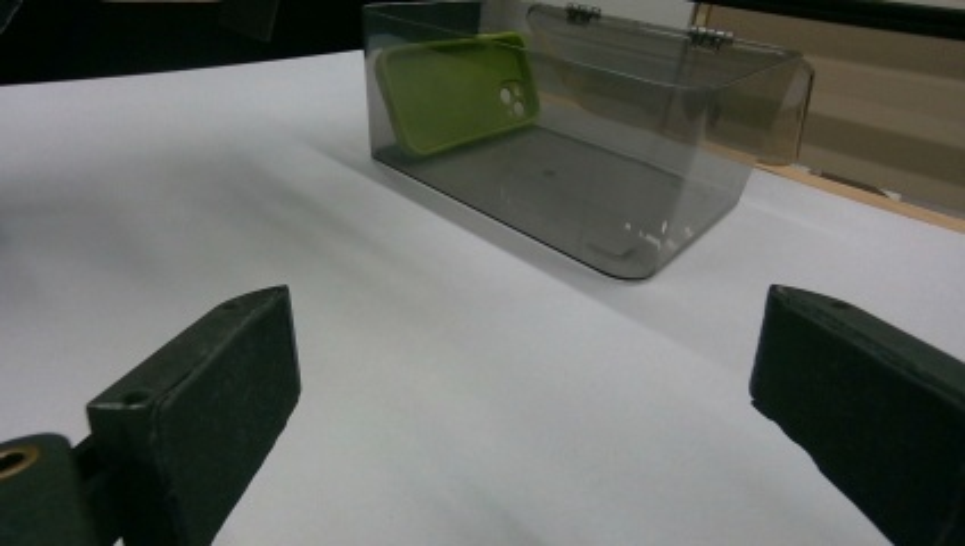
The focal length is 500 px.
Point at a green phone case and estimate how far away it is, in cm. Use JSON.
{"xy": [456, 92], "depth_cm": 27.8}
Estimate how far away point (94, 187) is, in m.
0.301
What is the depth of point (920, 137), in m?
1.104
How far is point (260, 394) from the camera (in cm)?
7.8
